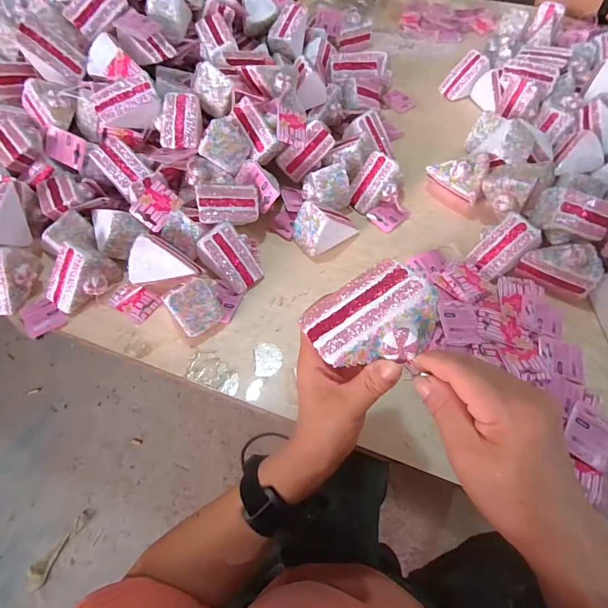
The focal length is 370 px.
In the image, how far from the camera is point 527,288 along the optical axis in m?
0.49

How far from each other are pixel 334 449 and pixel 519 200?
43.8cm

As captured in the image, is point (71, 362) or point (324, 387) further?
point (71, 362)

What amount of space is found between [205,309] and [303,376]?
0.22 meters

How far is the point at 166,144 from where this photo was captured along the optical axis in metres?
0.53

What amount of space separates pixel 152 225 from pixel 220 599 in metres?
0.43

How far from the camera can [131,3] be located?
623mm

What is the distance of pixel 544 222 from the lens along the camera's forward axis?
1.537 ft

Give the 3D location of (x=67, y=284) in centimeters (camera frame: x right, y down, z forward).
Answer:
(-31.2, -2.5, 48.6)

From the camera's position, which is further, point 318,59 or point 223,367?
point 318,59

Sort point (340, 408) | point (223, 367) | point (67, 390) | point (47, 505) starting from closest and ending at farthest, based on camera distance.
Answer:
point (340, 408) → point (223, 367) → point (47, 505) → point (67, 390)

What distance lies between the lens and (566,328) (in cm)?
48.5

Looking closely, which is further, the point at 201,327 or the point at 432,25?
the point at 432,25

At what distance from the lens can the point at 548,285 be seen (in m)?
0.49

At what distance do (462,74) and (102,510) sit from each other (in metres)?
1.32

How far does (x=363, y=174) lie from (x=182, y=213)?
11.04 inches

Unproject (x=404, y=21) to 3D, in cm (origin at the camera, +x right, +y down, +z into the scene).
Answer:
(23.6, -66.5, 86.8)

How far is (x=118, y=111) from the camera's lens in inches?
20.79

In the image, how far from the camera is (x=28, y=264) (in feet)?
1.64

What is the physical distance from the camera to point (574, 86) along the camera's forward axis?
66.9cm

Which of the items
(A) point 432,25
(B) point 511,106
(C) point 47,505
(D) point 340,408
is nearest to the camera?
(D) point 340,408

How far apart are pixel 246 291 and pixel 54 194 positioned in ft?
0.98

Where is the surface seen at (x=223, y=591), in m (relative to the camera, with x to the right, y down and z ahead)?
(-0.065, 0.233, 0.298)
